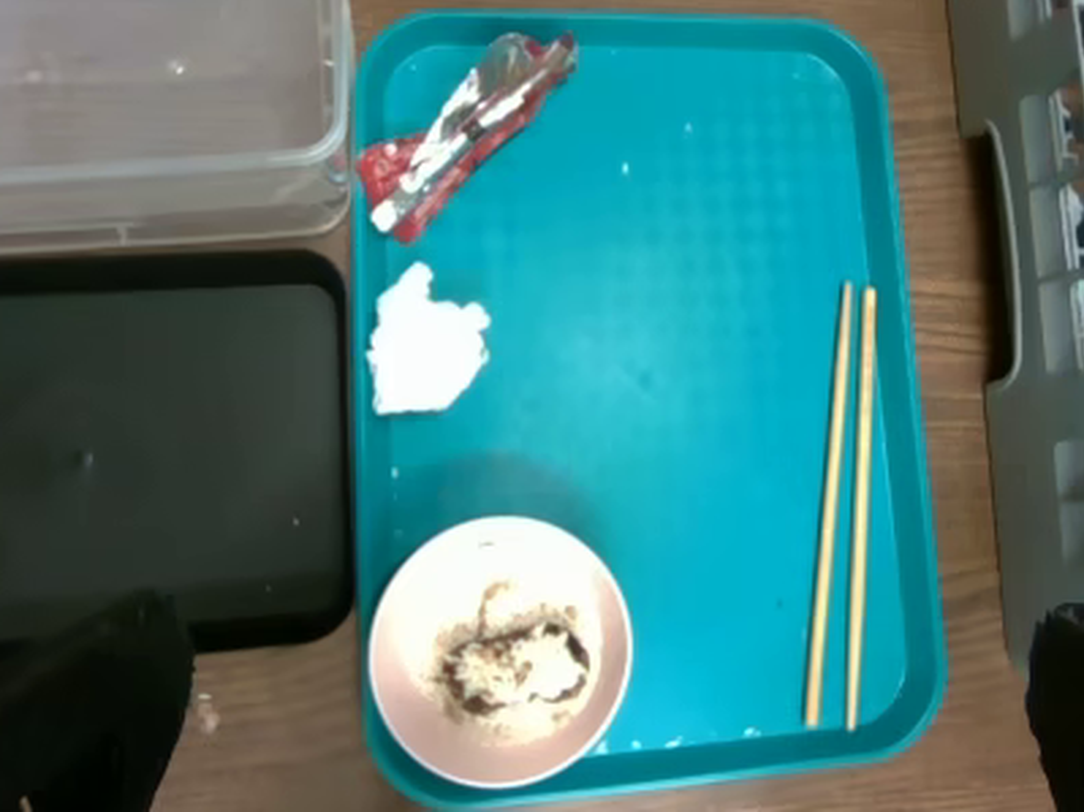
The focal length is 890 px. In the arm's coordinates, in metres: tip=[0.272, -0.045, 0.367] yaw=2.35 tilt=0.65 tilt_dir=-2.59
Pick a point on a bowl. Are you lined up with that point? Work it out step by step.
Bowl: at (487, 555)
Spot straight below the gripper: (486, 518)
Gap right in the picture ≈ 0.002 m
Gap up in the picture ≈ -0.019 m
Picture right, in the arm's axes = (cos(yaw), sin(yaw)) = (cos(2.35), sin(2.35)) = (-0.703, 0.711)
Picture up, in the arm's axes = (-sin(yaw), cos(yaw)) = (-0.711, -0.703)
Move = gap right × picture right + gap up × picture up = 0.002 × (-0.703, 0.711) + (-0.019) × (-0.711, -0.703) = (0.012, 0.015) m
New position = tip + move = (0.272, -0.045) + (0.012, 0.015) = (0.284, -0.030) m
Distance to move = √(0.012² + 0.015²) = 0.019 m
Lined up (within 0.02 m)? 0.019 < 0.02, so yes
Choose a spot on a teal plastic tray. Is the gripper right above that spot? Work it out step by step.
Teal plastic tray: at (656, 237)
Spot straight below the gripper: (486, 518)
Gap right in the picture ≈ 0.090 m
Gap up in the picture ≈ 0.153 m
Picture right, in the arm's axes = (cos(yaw), sin(yaw)) = (cos(2.35), sin(2.35)) = (-0.703, 0.711)
Picture up, in the arm's axes = (-sin(yaw), cos(yaw)) = (-0.711, -0.703)
Move = gap right × picture right + gap up × picture up = 0.090 × (-0.703, 0.711) + 0.153 × (-0.711, -0.703) = (-0.172, -0.044) m
New position = tip + move = (0.272, -0.045) + (-0.172, -0.044) = (0.100, -0.089) m
Distance to move = √((-0.172)² + (-0.044)²) = 0.178 m
Lined up (within 0.02 m)? 0.178 ≥ 0.02, so no
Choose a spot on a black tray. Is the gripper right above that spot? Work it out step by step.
Black tray: at (47, 430)
Spot straight below the gripper: (486, 518)
Gap right in the picture ≈ -0.214 m
Gap up in the picture ≈ 0.038 m
Picture right, in the arm's axes = (cos(yaw), sin(yaw)) = (cos(2.35), sin(2.35)) = (-0.703, 0.711)
Picture up, in the arm's axes = (-sin(yaw), cos(yaw)) = (-0.711, -0.703)
Move = gap right × picture right + gap up × picture up = -0.214 × (-0.703, 0.711) + 0.038 × (-0.711, -0.703) = (0.123, -0.179) m
New position = tip + move = (0.272, -0.045) + (0.123, -0.179) = (0.395, -0.224) m
Distance to move = √(0.123² + (-0.179)²) = 0.217 m
Lined up (within 0.02 m)? 0.217 ≥ 0.02, so no
